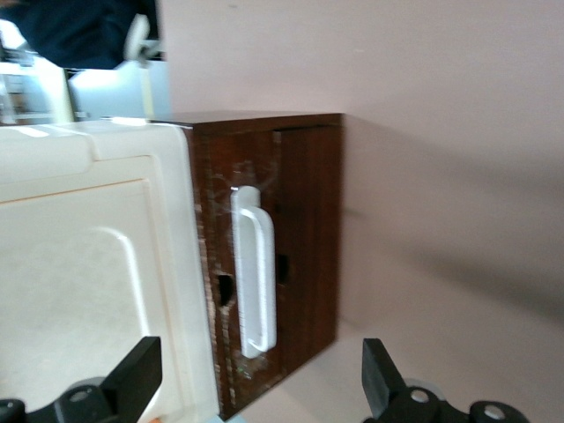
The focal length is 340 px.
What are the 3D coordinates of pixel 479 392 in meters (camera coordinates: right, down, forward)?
(0.219, 0.197, 0.380)

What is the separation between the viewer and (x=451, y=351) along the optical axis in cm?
39.4

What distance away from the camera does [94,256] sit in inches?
10.78

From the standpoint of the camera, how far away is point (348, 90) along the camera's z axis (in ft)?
1.330

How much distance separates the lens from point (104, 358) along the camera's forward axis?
11.81 inches

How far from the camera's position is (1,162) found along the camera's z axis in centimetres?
21.4

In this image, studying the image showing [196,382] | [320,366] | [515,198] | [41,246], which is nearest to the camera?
[41,246]

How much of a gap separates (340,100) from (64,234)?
1.067 feet

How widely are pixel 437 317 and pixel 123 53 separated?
1.315 m

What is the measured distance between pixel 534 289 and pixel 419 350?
16.5 cm

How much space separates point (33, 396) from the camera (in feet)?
0.880

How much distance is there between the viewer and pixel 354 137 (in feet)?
1.368

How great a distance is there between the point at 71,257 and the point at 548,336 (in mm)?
417

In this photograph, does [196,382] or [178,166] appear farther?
[196,382]

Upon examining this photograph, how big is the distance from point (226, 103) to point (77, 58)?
0.954 m

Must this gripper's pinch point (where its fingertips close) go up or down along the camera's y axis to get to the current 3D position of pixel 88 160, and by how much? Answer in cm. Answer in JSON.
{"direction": "up", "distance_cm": 9.4}

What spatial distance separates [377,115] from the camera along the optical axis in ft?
1.263

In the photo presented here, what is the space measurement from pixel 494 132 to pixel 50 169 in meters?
0.358

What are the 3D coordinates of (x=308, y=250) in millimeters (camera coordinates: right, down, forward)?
(31, 43, 438)

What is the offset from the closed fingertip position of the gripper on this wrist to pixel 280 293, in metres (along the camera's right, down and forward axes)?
(0.007, 0.042, 0.260)

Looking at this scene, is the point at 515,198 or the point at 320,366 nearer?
the point at 515,198

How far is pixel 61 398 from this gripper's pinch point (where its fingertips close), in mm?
83

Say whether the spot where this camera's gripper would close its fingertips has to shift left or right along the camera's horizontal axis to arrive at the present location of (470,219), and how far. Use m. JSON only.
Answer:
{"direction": "right", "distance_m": 0.197}

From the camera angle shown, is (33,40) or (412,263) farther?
(33,40)

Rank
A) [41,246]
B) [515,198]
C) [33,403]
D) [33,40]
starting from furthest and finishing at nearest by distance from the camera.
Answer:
1. [33,40]
2. [515,198]
3. [33,403]
4. [41,246]

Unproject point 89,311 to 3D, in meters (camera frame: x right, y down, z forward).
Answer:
(-0.162, 0.079, 0.282)

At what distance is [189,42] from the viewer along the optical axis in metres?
0.641
